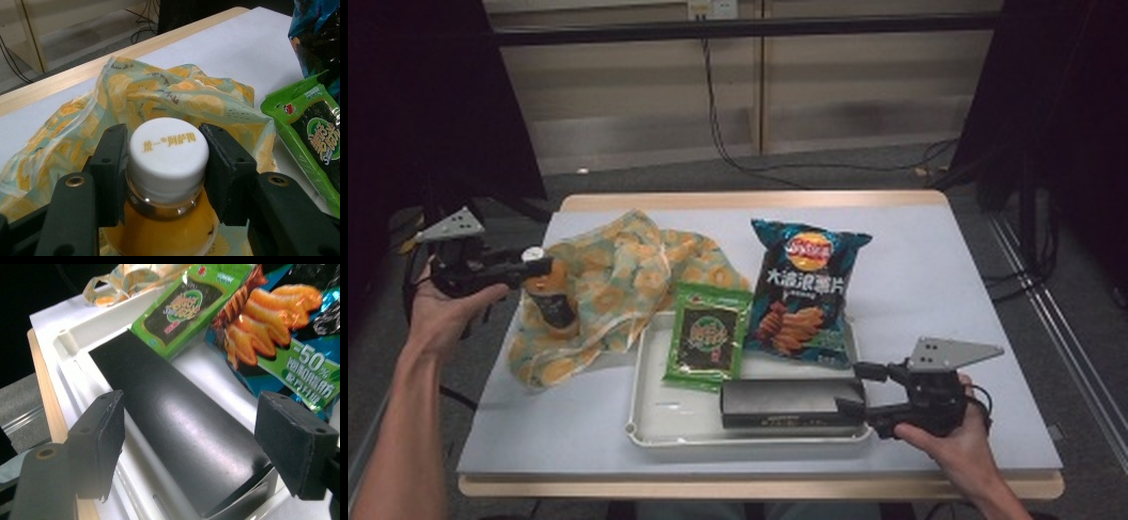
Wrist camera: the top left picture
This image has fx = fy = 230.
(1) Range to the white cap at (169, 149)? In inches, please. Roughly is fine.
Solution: 3 in
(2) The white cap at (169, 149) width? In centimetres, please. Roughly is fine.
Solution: 3 cm
